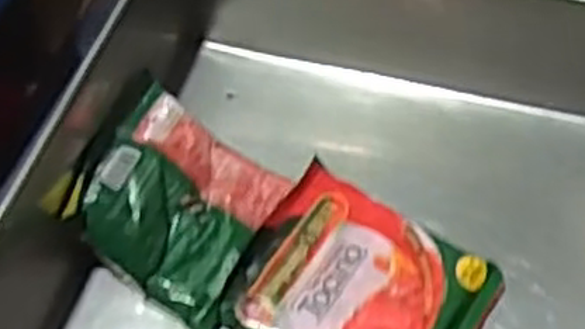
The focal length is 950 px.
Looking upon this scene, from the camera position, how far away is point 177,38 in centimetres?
78.4

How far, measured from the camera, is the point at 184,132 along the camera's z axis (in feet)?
2.295

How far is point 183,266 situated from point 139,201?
5.4cm

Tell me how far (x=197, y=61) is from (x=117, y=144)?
0.489 feet

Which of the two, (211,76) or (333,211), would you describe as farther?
(211,76)

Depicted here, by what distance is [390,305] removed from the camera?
65.7cm

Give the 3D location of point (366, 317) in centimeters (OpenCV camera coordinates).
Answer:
(5.1, 10.3, 65.5)

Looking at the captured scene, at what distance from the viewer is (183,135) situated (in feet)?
2.285

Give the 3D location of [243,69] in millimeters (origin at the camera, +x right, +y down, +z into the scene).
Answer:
(-40, -80, 799)

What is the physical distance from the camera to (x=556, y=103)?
0.766 m

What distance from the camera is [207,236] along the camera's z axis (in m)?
0.681

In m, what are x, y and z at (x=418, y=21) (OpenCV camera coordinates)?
(0.100, -0.114, 0.751)

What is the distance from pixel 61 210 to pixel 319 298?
0.601 ft

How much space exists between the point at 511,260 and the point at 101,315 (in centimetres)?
29.6

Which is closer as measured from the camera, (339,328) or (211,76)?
(339,328)

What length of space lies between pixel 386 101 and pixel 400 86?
0.83 inches

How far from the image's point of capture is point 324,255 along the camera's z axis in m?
0.677

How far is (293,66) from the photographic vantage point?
2.649 ft

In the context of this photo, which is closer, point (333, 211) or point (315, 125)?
point (333, 211)

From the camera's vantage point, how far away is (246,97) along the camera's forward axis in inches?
30.62

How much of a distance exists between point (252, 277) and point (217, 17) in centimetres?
24.0
